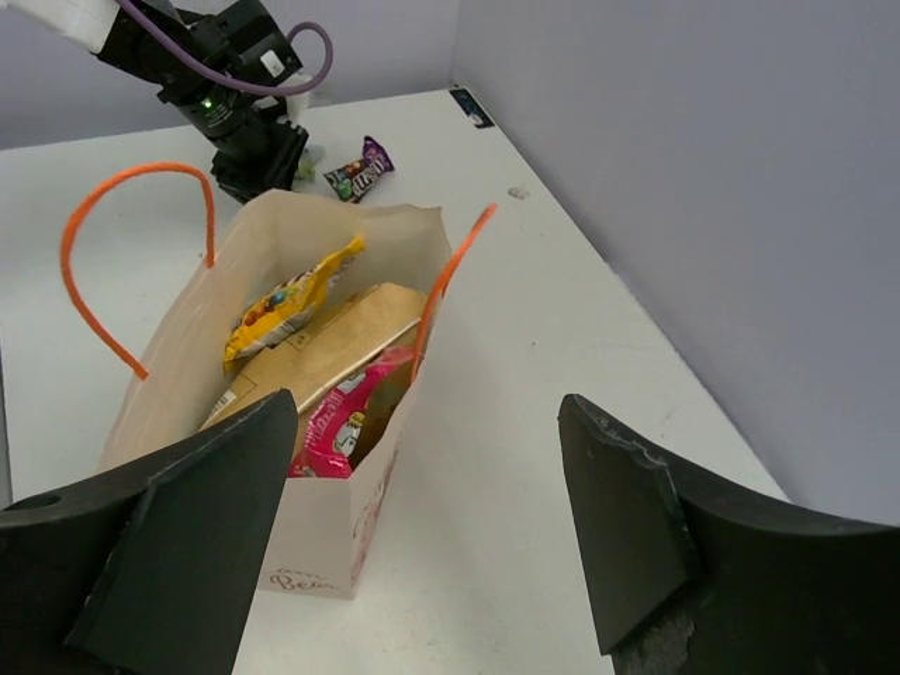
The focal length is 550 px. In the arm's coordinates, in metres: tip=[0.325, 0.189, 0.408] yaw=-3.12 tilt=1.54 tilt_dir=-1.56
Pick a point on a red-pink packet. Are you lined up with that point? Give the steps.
Red-pink packet: pixel (335, 422)
Going straight down, the gripper lands at: (359, 642)
Error right in the image ≈ -0.031 m
Error up in the image ≈ 0.063 m
Image right, in the arm's axes = (cos(yaw), sin(yaw)) = (cos(-3.12), sin(-3.12)) = (-1.000, -0.022)
Image up, in the arm's axes = (-sin(yaw), cos(yaw)) = (0.022, -1.000)
Move = error right × image right + error up × image up = -0.031 × (-1.000, -0.022) + 0.063 × (0.022, -1.000) = (0.032, -0.062) m
New position = tip + move = (0.325, 0.189) + (0.032, -0.062) = (0.357, 0.127) m
Distance to move = √(0.032² + (-0.062)²) = 0.070 m
Lined up (within 0.02 m)? 0.070 ≥ 0.02, so no
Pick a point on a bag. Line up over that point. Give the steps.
Bag: pixel (283, 232)
Going straight down, the gripper lands at: (359, 642)
Error right in the image ≈ -0.085 m
Error up in the image ≈ 0.214 m
Image right, in the arm's axes = (cos(yaw), sin(yaw)) = (cos(-3.12), sin(-3.12)) = (-1.000, -0.022)
Image up, in the arm's axes = (-sin(yaw), cos(yaw)) = (0.022, -1.000)
Move = error right × image right + error up × image up = -0.085 × (-1.000, -0.022) + 0.214 × (0.022, -1.000) = (0.090, -0.212) m
New position = tip + move = (0.325, 0.189) + (0.090, -0.212) = (0.415, -0.023) m
Distance to move = √(0.090² + (-0.212)²) = 0.230 m
Lined up before the move (within 0.02 m)? 0.230 ≥ 0.02, so no
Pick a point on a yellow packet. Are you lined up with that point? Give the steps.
Yellow packet: pixel (286, 310)
Going straight down, the gripper lands at: (359, 642)
Error right in the image ≈ -0.074 m
Error up in the image ≈ 0.159 m
Image right, in the arm's axes = (cos(yaw), sin(yaw)) = (cos(-3.12), sin(-3.12)) = (-1.000, -0.022)
Image up, in the arm's axes = (-sin(yaw), cos(yaw)) = (0.022, -1.000)
Move = error right × image right + error up × image up = -0.074 × (-1.000, -0.022) + 0.159 × (0.022, -1.000) = (0.077, -0.157) m
New position = tip + move = (0.325, 0.189) + (0.077, -0.157) = (0.402, 0.032) m
Distance to move = √(0.077² + (-0.157)²) = 0.175 m
Lined up (within 0.02 m)? 0.175 ≥ 0.02, so no
